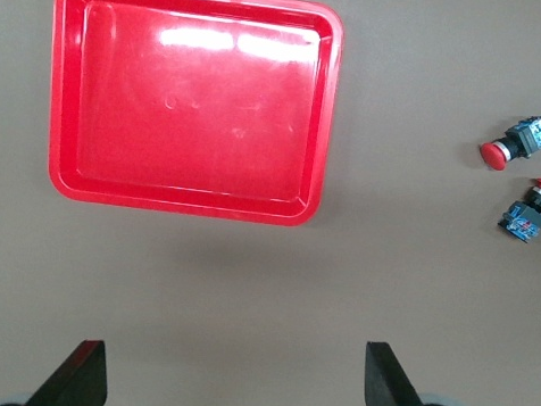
1. How far is the red tray seen at 194,93 displaced vertically from the end effector's aim, in the end effector frame (meters)?
up by 0.140
2. How far across, left or right, is the red tray seen at 194,93 from the jaws (meters)?
left by 0.077
3. How far forward until the jaws are level with the red tray seen at 194,93 (meters)? Leave out the unit.
0.392
